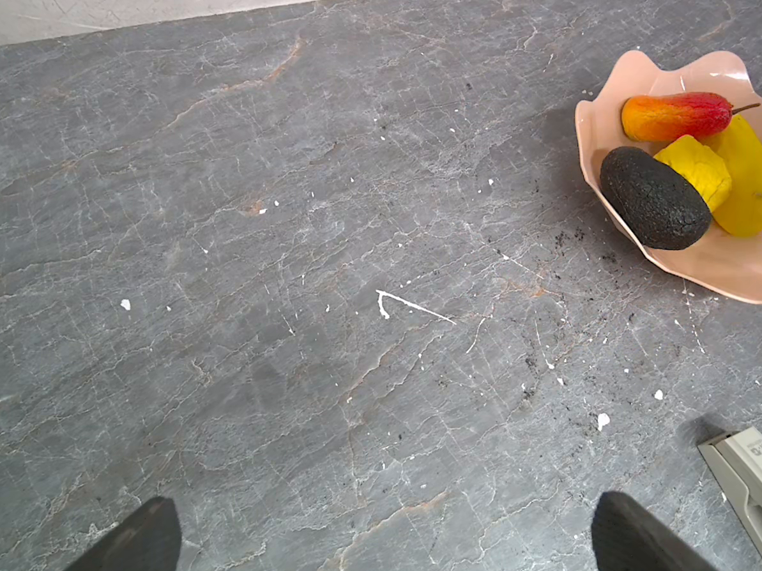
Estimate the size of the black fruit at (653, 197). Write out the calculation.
Physical span ~ 9.2 cm
Edge pixels: (615, 149), (690, 244)
Apparent span = sqrt((690 - 615)**2 + (244 - 149)**2) = 121 px
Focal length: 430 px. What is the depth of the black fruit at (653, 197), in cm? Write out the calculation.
Distance = focal length * physical span / apparent span = 430 * 9.2 / 121 = 32.7 cm
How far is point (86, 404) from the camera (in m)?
0.31
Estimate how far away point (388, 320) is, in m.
0.35
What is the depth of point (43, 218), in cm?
37.9
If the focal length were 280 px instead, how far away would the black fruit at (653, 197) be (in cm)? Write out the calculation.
Distance = focal length * physical span / apparent span = 280 * 9.2 / 121 = 21.3 cm
